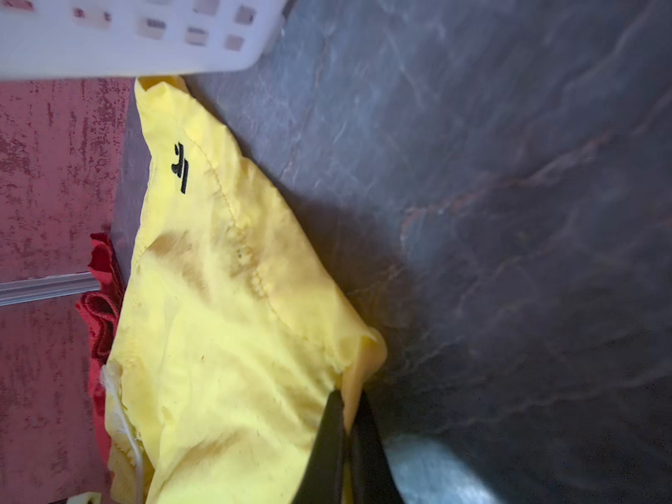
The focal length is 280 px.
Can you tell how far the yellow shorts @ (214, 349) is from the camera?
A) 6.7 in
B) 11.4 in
A
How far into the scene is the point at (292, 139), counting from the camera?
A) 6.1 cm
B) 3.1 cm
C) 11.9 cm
C
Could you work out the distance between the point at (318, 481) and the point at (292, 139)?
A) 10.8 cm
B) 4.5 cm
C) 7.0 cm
A
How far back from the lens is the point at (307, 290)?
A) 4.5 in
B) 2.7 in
A
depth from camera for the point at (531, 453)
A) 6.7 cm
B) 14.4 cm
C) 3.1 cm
A
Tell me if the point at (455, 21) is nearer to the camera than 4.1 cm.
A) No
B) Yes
A
